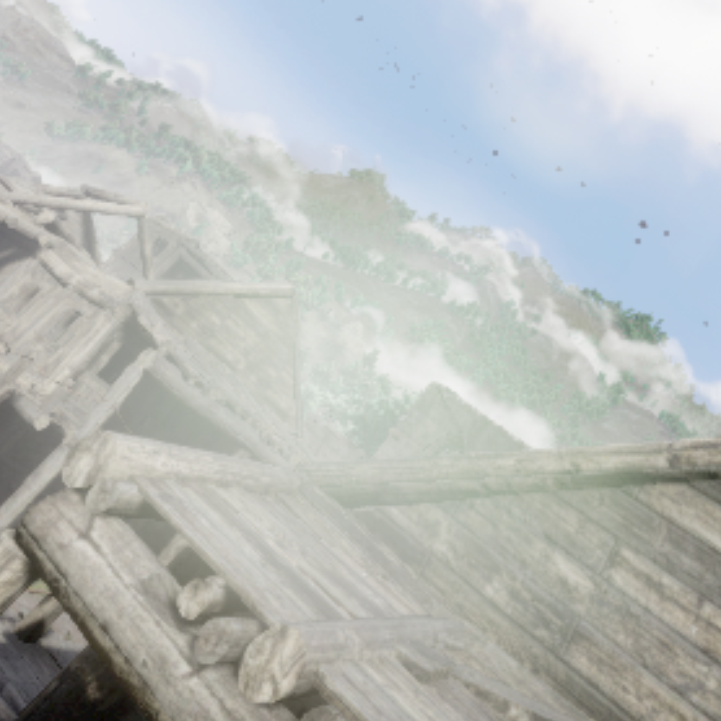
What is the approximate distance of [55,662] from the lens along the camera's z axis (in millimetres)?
11023

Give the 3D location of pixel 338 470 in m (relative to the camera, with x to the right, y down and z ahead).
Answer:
(-0.13, 1.01, 8.80)

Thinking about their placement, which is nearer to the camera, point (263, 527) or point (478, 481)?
point (263, 527)

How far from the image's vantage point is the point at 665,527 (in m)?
7.25

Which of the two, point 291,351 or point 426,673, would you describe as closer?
point 426,673

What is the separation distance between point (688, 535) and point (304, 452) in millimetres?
22092

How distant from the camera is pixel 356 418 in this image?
1885 inches

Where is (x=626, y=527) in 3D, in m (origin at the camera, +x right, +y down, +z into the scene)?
(2.37, 1.43, 7.41)

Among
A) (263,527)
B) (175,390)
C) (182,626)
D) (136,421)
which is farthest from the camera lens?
(136,421)

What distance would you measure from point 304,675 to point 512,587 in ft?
8.96

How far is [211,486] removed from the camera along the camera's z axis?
301 inches

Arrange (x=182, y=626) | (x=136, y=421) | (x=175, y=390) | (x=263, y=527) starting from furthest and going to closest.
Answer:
(x=136, y=421)
(x=175, y=390)
(x=263, y=527)
(x=182, y=626)

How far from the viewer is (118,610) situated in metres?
6.15

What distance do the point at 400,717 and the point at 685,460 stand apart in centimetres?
331

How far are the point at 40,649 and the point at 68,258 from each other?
15.9 metres

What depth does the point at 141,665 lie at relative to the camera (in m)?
5.91

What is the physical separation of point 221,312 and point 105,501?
61.8 ft

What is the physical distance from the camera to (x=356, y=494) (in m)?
8.69

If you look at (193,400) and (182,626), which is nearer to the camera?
(182,626)

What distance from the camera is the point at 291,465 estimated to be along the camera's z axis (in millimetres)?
26180

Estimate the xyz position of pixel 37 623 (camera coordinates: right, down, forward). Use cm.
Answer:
(-342, 274, 1093)

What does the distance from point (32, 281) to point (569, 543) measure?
20934 mm

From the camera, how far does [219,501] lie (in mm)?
7395
